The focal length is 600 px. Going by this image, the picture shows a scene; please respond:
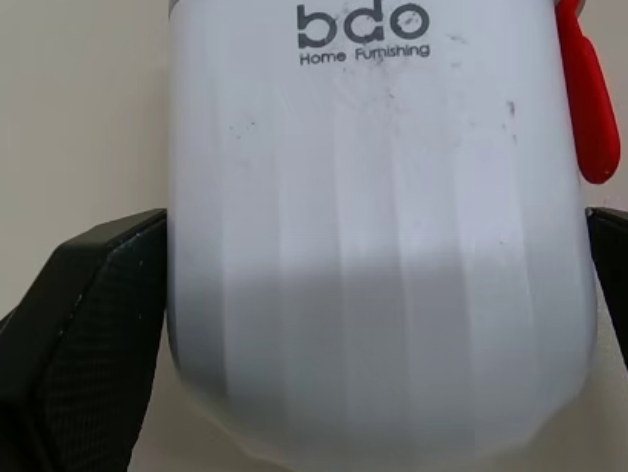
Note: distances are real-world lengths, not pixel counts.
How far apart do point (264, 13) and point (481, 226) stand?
4.5 centimetres

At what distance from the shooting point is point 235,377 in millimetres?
80

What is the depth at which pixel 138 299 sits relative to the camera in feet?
0.270

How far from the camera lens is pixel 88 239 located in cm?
8.1

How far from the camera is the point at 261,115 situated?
0.085 metres

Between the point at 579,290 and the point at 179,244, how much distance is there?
54 millimetres

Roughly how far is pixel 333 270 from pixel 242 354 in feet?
0.052

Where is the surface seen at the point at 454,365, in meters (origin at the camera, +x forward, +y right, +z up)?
(0.075, 0.017, -0.016)

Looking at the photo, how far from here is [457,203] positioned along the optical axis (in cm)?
7.9

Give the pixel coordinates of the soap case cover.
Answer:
(382, 229)

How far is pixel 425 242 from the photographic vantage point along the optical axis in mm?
77

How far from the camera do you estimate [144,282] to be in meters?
0.084

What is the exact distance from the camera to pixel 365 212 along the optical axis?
0.079 metres

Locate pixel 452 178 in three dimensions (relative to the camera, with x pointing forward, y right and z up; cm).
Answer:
(8.0, 1.8, 0.8)
